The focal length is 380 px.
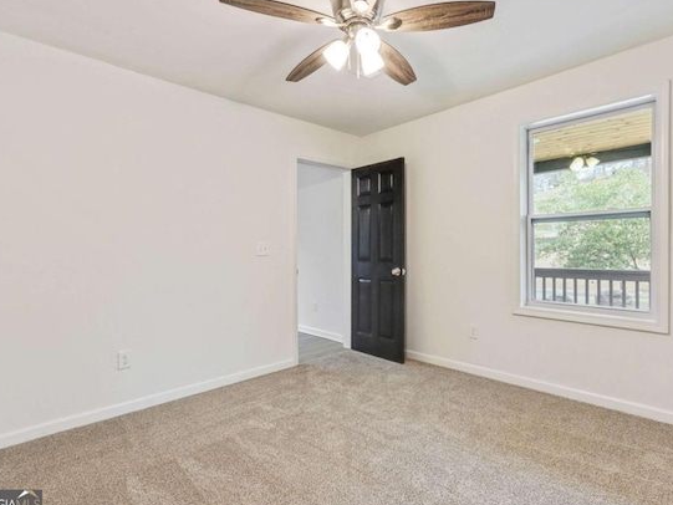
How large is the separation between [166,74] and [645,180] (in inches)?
134

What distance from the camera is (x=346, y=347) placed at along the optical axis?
4331mm

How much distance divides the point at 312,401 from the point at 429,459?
1.06 meters

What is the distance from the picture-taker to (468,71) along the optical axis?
269 centimetres

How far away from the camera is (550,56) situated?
247cm

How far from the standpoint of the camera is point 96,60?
2.62m

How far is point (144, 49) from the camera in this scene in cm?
248

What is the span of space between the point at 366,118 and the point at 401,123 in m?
0.40

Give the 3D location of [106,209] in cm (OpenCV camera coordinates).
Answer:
(-153, -29, 268)

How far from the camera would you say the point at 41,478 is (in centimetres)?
200

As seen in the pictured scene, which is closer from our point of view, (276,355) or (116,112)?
(116,112)

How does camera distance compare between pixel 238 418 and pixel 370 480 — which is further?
pixel 238 418

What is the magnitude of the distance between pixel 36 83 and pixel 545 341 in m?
3.85

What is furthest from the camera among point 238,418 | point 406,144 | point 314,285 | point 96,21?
point 314,285

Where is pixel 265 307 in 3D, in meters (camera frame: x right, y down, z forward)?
(-0.63, 0.50, 3.51)

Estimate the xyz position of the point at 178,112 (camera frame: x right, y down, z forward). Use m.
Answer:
(-1.19, -1.06, 2.99)

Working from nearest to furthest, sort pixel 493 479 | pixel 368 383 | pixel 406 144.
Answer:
pixel 493 479
pixel 368 383
pixel 406 144

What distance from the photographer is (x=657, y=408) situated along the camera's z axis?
234cm

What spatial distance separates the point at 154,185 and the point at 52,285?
0.90 meters

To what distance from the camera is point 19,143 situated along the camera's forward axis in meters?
2.38

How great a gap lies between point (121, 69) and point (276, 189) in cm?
142

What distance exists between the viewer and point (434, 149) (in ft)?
11.8

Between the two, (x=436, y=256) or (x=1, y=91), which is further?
(x=436, y=256)
